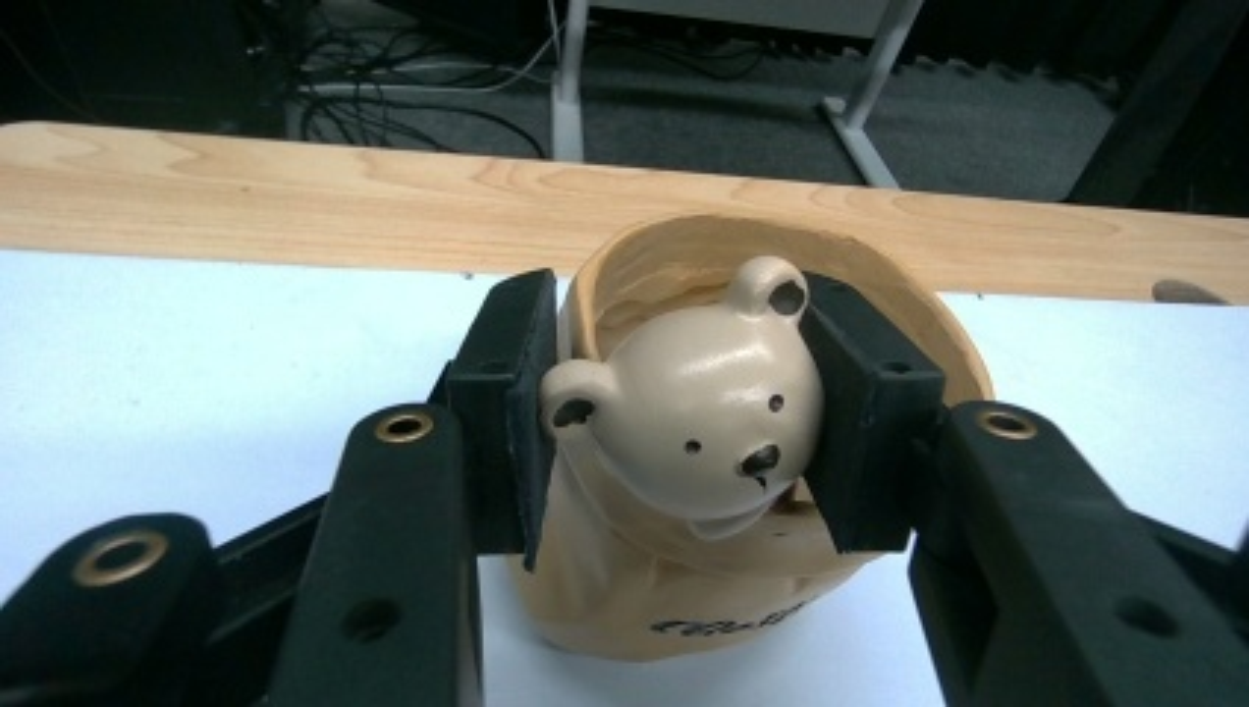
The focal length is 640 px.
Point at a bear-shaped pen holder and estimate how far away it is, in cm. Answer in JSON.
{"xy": [687, 555], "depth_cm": 9.4}
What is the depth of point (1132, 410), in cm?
23.0
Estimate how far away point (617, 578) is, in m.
0.104
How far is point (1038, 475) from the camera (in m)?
0.062
